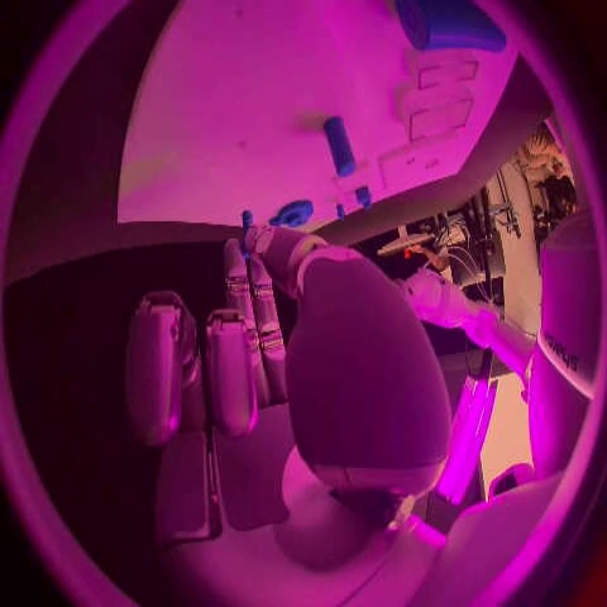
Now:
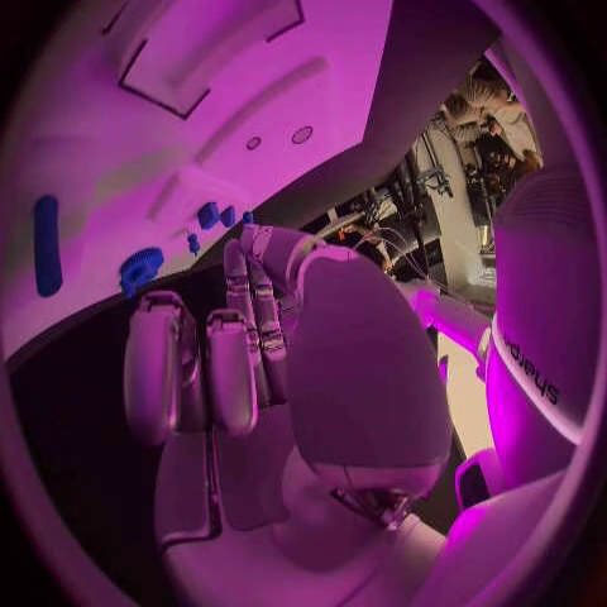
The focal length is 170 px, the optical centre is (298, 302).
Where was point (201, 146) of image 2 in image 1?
[389, 150]
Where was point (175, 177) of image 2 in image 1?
[366, 159]
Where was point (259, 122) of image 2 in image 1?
[419, 150]
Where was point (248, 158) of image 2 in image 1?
[400, 166]
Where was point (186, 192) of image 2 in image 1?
[362, 172]
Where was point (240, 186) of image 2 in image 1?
[383, 182]
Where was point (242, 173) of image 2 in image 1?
[390, 174]
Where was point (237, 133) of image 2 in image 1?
[407, 151]
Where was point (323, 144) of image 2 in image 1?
[435, 170]
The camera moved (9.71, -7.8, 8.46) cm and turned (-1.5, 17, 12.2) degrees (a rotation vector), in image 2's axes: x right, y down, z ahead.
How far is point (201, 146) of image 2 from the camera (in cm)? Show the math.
In image 1: (389, 150)
Lens distortion: too large to triangulate
Depth by eye: about 9.2 cm
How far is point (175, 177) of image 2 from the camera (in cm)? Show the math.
In image 1: (366, 159)
Lens distortion: too large to triangulate
Depth by eye: about 10.1 cm
